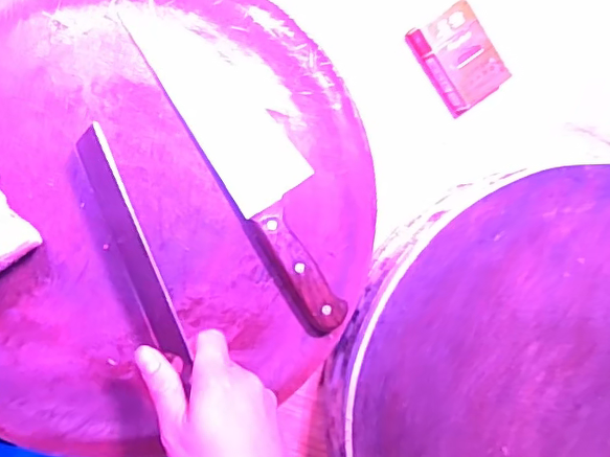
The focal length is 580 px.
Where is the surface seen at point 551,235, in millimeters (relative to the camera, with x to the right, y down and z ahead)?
(199, 5, 500)

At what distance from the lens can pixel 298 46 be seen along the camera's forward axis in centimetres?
48.0

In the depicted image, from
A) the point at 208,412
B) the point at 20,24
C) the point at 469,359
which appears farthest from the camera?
the point at 469,359

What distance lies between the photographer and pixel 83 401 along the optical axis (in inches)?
17.43

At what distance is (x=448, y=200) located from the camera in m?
0.532

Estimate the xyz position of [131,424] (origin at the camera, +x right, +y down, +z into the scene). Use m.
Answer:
(-0.136, 0.153, 0.450)

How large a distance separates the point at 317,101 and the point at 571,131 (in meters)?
0.270

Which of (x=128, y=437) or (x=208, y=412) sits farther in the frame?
(x=128, y=437)

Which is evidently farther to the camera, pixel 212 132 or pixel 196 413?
pixel 212 132

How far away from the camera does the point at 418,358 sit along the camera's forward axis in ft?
1.531

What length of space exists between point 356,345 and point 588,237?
213 millimetres

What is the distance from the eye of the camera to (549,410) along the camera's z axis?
0.516 m

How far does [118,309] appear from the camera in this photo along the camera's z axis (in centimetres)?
45.0

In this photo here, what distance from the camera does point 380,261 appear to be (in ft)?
1.682

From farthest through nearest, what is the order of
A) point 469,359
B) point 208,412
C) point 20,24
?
point 469,359, point 20,24, point 208,412

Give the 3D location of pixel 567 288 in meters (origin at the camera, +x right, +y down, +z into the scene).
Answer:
(0.215, 0.049, 0.511)

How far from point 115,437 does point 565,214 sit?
40.3cm

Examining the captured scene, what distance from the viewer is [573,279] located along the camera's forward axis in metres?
0.512

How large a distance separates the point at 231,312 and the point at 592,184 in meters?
0.313

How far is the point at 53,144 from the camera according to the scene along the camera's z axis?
43.6cm

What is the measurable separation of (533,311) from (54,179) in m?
0.400

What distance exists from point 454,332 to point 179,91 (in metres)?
0.290

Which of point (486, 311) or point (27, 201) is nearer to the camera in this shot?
point (27, 201)
